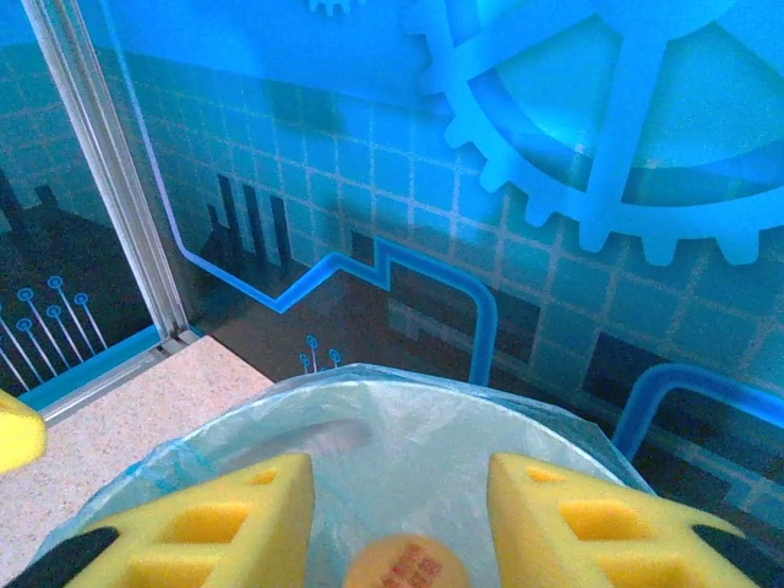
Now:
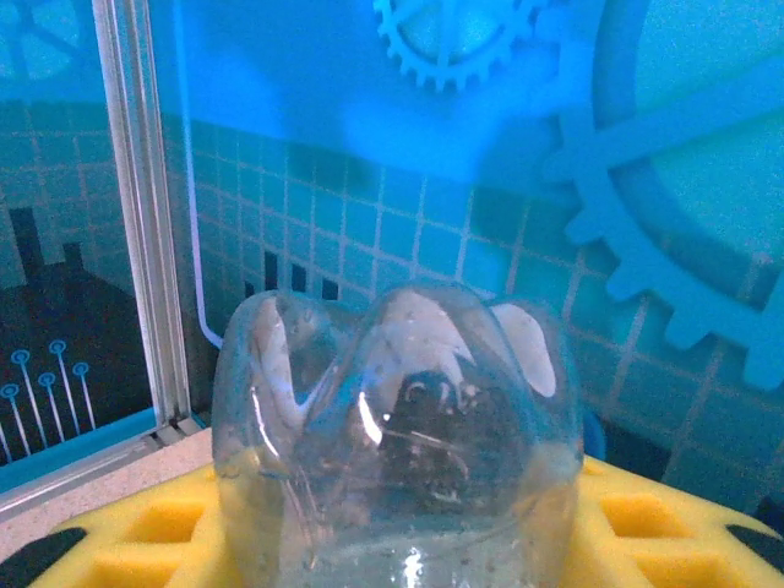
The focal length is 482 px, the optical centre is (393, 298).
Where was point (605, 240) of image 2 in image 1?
[474, 143]
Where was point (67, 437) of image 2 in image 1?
[85, 358]
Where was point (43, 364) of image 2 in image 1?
[47, 298]
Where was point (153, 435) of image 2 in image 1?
[159, 348]
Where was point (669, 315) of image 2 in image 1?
[525, 201]
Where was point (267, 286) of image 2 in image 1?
[226, 205]
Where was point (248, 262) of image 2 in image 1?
[205, 186]
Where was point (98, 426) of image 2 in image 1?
[110, 346]
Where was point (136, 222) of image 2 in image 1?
[98, 158]
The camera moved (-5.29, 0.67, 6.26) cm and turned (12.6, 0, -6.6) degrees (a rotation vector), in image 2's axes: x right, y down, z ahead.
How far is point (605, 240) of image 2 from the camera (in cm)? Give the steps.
Match in image 1: (474, 143)
Lens distortion: small
Without the rotation = (474, 143) rotated by (-12.6, 0, 6.6) degrees = (481, 263)
Disparity in x = 481 − 605 = -124 px
Pixels from centre = 481 − 393 = 88 px
Depth = (focal length × move right − pixels from centre × move ahead) ÷ disparity = (482 × (-5.29) − 88 × 6.26) ÷ (-124) = (-2549.78 − 550.88) ÷ (-124) = -3100.66 ÷ (-124) = 25.0 cm
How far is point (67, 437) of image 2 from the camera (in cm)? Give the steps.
Match in image 1: (85, 358)
Lens distortion: small
Without the rotation = (85, 358) rotated by (-12.6, 0, 6.6) degrees = (60, 432)
Disparity in x = 60 − 67 = -7 px, too small to triangulate
Depth by eye ≈ 62.1 cm
